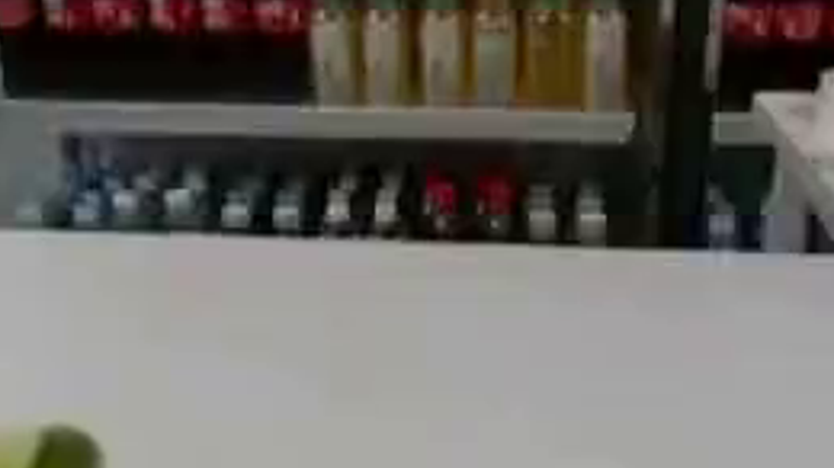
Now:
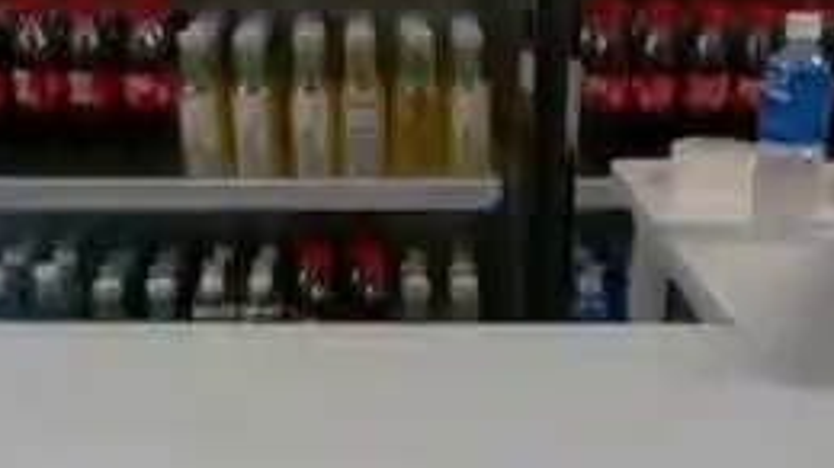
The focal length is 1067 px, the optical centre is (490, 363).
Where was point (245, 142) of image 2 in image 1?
[374, 70]
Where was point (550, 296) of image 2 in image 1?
[682, 233]
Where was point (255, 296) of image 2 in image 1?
[380, 226]
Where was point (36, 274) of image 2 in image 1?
[167, 198]
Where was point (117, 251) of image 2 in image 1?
[246, 178]
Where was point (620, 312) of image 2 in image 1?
[758, 248]
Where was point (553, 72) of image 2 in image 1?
[695, 1]
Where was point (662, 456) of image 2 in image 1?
[822, 390]
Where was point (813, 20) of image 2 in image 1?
out of view
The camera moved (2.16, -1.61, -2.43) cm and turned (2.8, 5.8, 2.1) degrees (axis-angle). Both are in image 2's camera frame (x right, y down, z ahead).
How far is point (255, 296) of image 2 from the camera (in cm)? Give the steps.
Match in image 1: (380, 226)
Lens distortion: small
Corrected for the turn = (380, 226) rotated by (-2.8, -5.8, -2.1) degrees = (266, 283)
Shift in y = 283 - 296 = -13 px
Pixels from centre = 283 - 363 = -80 px
Depth = (focal length · move down - pixels from centre · move ahead) / shift = (1067 · (-1.61) - (-80) · (-2.43)) / (-13) = (-1717.87 - 194.4) / (-13) = -1912.27 / (-13) = 147.1 cm
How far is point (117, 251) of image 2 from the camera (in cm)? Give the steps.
Match in image 1: (246, 178)
Lens distortion: small
Corrected for the turn = (246, 178) rotated by (-2.8, -5.8, -2.1) degrees = (126, 238)
Shift in y = 238 - 251 = -13 px
Pixels from centre = 238 - 363 = -125 px
Depth = (focal length · move down - pixels from centre · move ahead) / shift = (1067 · (-1.61) - (-125) · (-2.43)) / (-13) = (-1717.87 - 303.75) / (-13) = -2021.62 / (-13) = 155.5 cm
